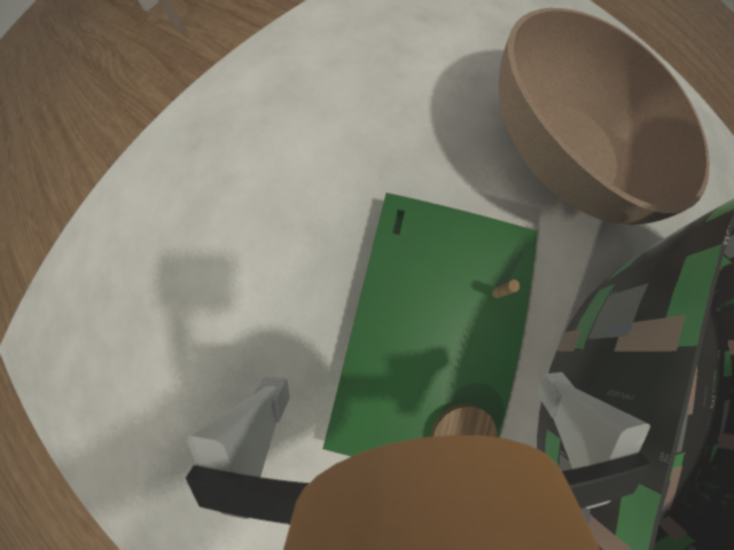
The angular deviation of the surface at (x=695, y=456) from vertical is 90°.
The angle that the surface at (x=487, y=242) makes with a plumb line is 90°.
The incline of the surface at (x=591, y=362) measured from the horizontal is 84°.
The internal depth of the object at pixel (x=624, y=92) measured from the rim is 2.7 in.
